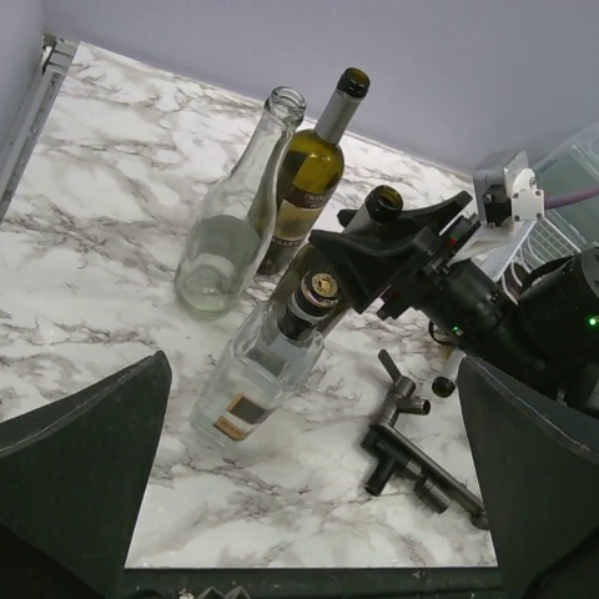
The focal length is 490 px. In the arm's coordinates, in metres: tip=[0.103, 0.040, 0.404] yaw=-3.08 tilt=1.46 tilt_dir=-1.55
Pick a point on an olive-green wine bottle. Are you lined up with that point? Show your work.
Olive-green wine bottle: pixel (311, 171)
Spot straight below the gripper: (155, 539)
Gap right in the image: about 0.071 m
Gap up in the image: about 0.336 m
Image right, in the arm's axes = (cos(yaw), sin(yaw)) = (cos(-3.08), sin(-3.08)) = (-0.998, -0.062)
Image up, in the arm's axes = (-sin(yaw), cos(yaw)) = (0.062, -0.998)
Move = gap right * image right + gap up * image up = 0.071 * (-0.998, -0.062) + 0.336 * (0.062, -0.998) = (-0.050, -0.340) m
New position = tip + move = (0.103, 0.040) + (-0.050, -0.340) = (0.053, -0.300) m
Length of the move = sqrt((-0.050)^2 + (-0.340)^2) = 0.344 m
Lined up (within 0.02 m)? 0.344 >= 0.02, so no
